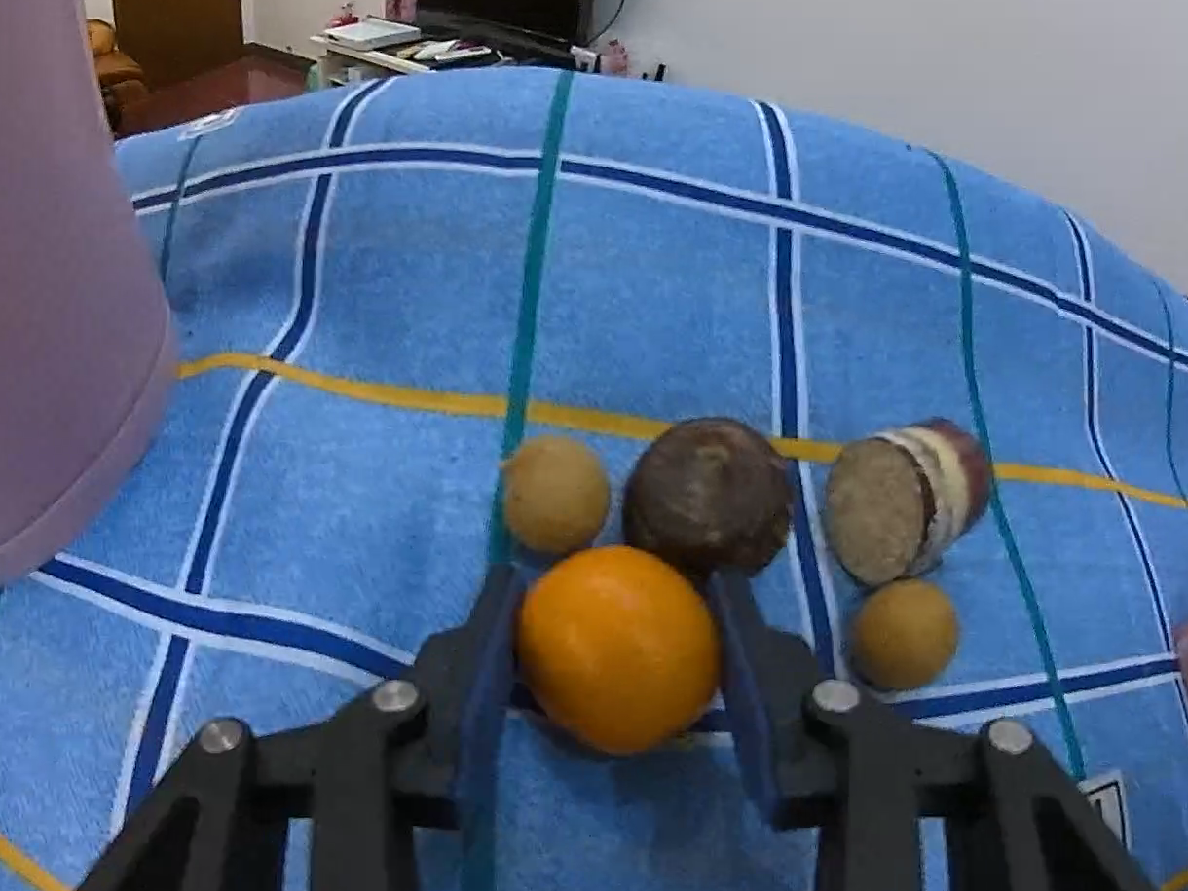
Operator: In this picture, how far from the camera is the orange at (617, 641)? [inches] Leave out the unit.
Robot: 3.7
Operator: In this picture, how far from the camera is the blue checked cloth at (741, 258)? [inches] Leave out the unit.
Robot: 7.1
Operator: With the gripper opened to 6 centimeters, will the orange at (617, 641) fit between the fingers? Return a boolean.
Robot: True
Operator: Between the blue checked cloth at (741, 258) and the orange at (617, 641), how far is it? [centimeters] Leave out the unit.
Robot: 13.0
